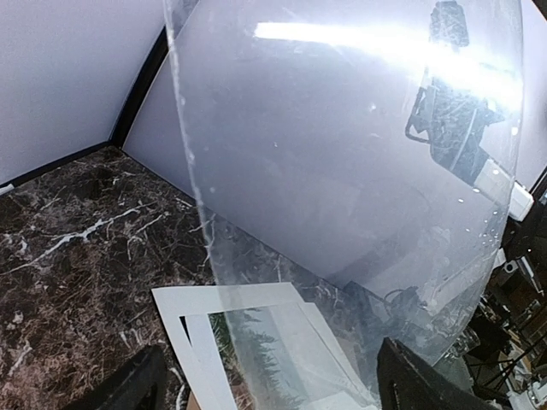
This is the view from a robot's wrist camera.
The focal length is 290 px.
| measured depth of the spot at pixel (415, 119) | 29.2 centimetres |
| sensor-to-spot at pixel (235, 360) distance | 35.8 centimetres |
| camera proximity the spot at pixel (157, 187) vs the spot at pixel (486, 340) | The spot at pixel (157, 187) |
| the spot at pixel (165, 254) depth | 45.3 centimetres |
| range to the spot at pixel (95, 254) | 36.1 centimetres |
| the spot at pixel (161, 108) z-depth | 64.8 centimetres |
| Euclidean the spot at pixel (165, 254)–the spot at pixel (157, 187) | 19.2 centimetres |
